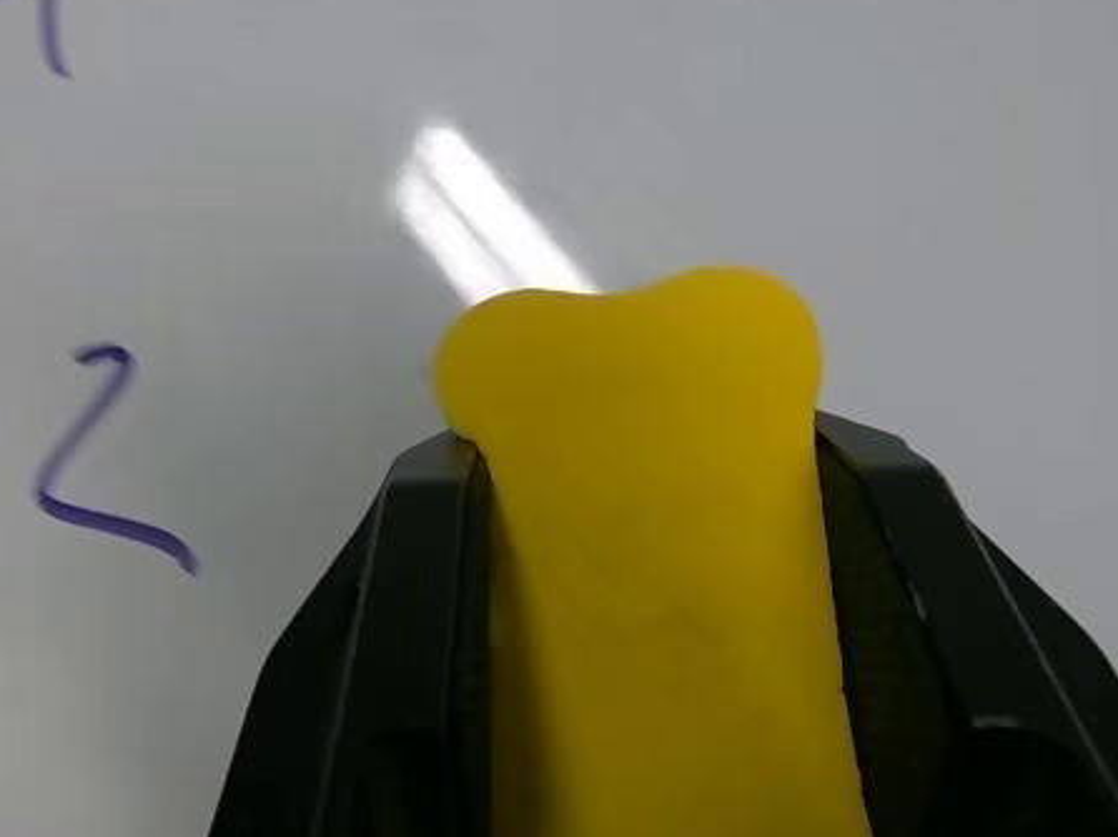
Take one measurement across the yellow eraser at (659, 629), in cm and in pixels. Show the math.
Real size ~ 2.7 cm
Opposite edges: (518, 645), (832, 610)
Apparent size = sqrt((832 - 518)**2 + (645 - 610)**2) = 316 px
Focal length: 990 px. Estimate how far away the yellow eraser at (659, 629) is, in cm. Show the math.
Depth = focal length * real size / apparent size = 990 * 2.7 / 316 = 8.5 cm
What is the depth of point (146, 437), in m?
0.143
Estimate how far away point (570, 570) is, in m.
0.085
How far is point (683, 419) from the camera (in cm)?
9.0
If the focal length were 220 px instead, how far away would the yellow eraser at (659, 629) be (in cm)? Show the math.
Depth = focal length * real size / apparent size = 220 * 2.7 / 316 = 1.9 cm
